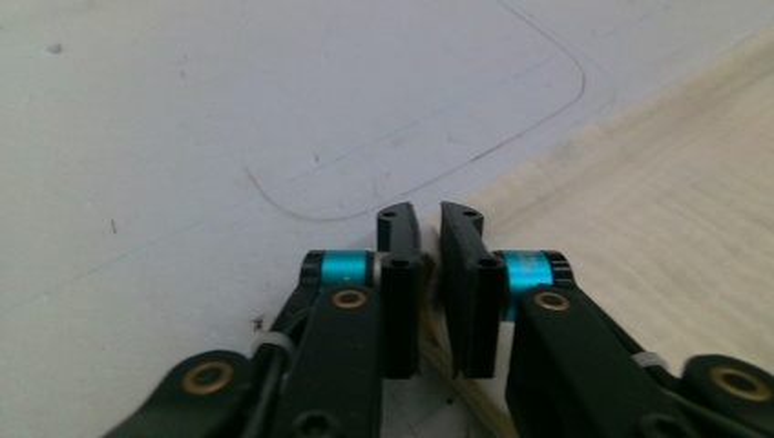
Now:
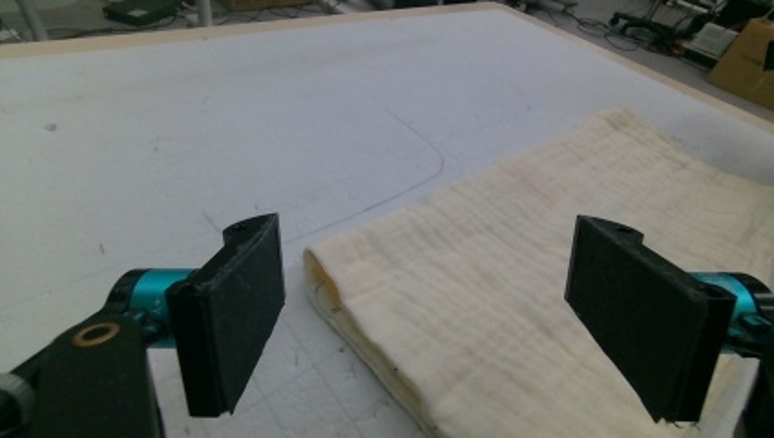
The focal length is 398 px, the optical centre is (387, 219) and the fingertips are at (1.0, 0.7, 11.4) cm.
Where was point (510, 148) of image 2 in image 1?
[690, 53]
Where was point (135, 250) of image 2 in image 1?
[156, 229]
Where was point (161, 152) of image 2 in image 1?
[190, 78]
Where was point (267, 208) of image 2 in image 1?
[333, 160]
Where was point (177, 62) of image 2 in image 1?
out of view
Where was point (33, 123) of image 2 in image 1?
[36, 43]
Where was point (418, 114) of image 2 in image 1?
[542, 3]
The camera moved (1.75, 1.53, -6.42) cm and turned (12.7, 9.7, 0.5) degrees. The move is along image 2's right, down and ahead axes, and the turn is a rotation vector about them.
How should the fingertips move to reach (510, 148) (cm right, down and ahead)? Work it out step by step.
Same point in image 1: (690, 53)
Lens distortion: small
With the camera's turn undone = (690, 53) rotated by (-12.7, -9.7, -0.5) degrees = (580, 158)
Shift in x = 580 - 510 = 70 px
Pixels from centre = 580 - 387 = 193 px
Depth = (focal length * move right - pixels from centre * move ahead) / shift = (398 * 1.75 - 193 * (-6.42)) / 70 = (696.5 - (-1239.06)) / 70 = 1935.56 / 70 = 27.7 cm
Right of the camera = (x - centre x) * depth / focal length = (510 - 387) * 27.7 / 398 = 8.6 cm
Down from the camera = (y - centre y) * depth / focal length = (148 - 219) * 27.7 / 398 = -4.9 cm
Offset = (right, down, depth) - fingertips = (8.6, -4.9, 27.7) - (1.0, 0.7, 11.4) = (7.6, -5.6, 16.3) cm
If I closed now, would that point be between the fingertips? no
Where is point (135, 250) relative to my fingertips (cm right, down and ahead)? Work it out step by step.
Same point in image 1: (156, 229)
Lens distortion: small
With the camera's turn undone = (156, 229) rotated by (-12.7, -9.7, -0.5) degrees = (45, 329)
Shift in x = 45 - 135 = -90 px
Pixels from centre = 45 - 387 = -342 px
Depth = (focal length * move right - pixels from centre * move ahead) / shift = (398 * 1.75 - (-342) * (-6.42)) / (-90) = (696.5 - 2195.64) / (-90) = -1499.14 / (-90) = 16.7 cm
Right of the camera = (x - centre x) * depth / focal length = (135 - 387) * 16.7 / 398 = -10.6 cm
Down from the camera = (y - centre y) * depth / focal length = (250 - 219) * 16.7 / 398 = 1.3 cm
Offset = (right, down, depth) - fingertips = (-10.6, 1.3, 16.7) - (1.0, 0.7, 11.4) = (-11.6, 0.6, 5.3) cm
If I closed now, would that point be between the fingertips? no
